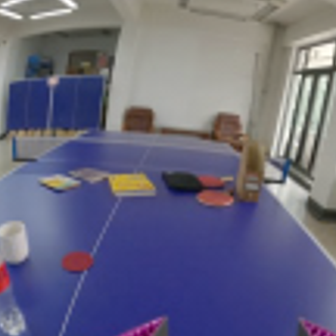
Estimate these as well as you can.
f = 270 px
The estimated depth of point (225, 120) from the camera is 652.2cm.
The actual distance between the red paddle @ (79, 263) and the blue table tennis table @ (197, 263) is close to 32.6cm.
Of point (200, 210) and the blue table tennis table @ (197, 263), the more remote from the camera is point (200, 210).
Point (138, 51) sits 646.6cm from the camera.
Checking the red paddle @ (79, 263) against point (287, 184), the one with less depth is the red paddle @ (79, 263).
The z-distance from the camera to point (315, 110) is 476.8cm.
